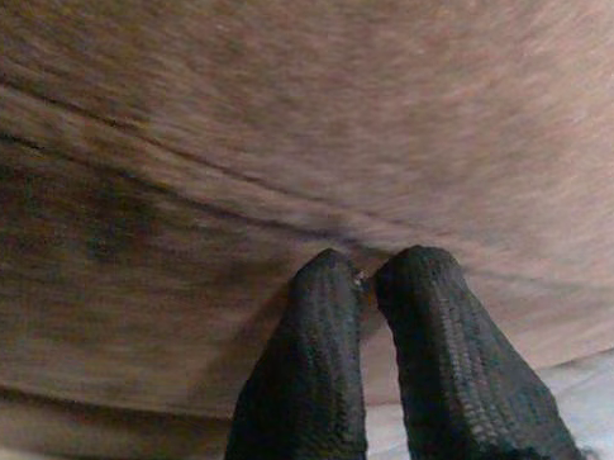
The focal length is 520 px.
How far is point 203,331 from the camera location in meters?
0.108

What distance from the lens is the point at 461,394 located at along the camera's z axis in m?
0.060

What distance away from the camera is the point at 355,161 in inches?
3.16

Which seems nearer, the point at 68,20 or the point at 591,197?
the point at 68,20

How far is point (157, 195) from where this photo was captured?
0.076 metres

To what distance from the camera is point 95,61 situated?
65 millimetres

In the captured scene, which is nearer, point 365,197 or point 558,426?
point 558,426

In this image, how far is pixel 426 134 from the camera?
0.266 ft

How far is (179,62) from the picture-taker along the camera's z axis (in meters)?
0.070

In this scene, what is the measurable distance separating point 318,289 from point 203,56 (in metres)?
0.039

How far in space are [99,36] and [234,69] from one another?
0.018m

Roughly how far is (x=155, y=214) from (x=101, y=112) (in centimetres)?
1.7

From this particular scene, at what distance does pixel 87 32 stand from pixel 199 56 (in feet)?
0.045

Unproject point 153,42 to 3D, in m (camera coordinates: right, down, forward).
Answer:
(-0.020, -0.025, 0.068)

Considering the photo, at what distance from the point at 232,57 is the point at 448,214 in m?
0.049

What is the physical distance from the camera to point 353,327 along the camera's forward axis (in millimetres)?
77

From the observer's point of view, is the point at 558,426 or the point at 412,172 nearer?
the point at 558,426

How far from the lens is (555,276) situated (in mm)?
127

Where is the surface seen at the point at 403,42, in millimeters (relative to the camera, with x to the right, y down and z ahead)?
(14, -28, 75)

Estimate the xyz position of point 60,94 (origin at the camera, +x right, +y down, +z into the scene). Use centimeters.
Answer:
(-3.1, -1.7, 6.6)
